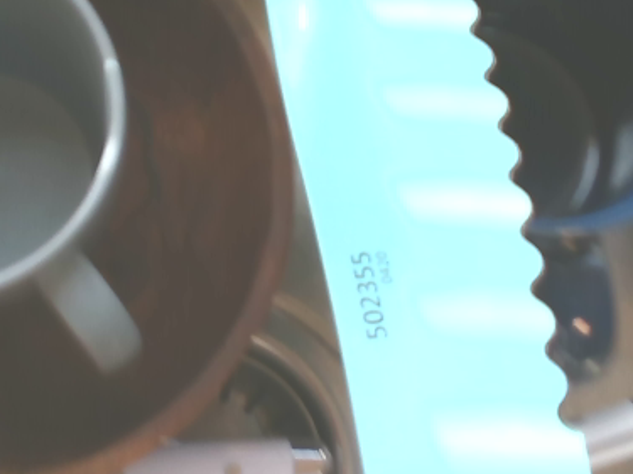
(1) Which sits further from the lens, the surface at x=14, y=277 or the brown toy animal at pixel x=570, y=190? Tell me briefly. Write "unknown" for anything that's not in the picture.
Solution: unknown
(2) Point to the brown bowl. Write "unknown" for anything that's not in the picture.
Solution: x=200, y=211
